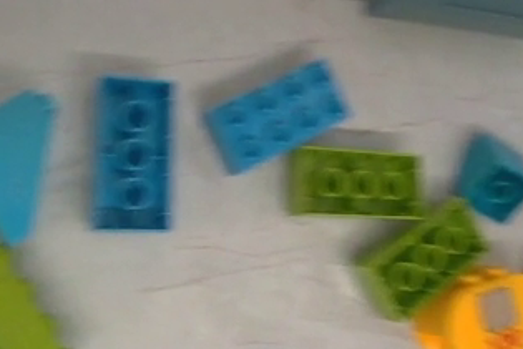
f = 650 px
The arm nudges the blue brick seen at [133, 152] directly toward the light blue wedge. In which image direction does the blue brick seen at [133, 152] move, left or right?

Left.

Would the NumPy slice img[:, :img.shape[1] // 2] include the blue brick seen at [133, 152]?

Yes.

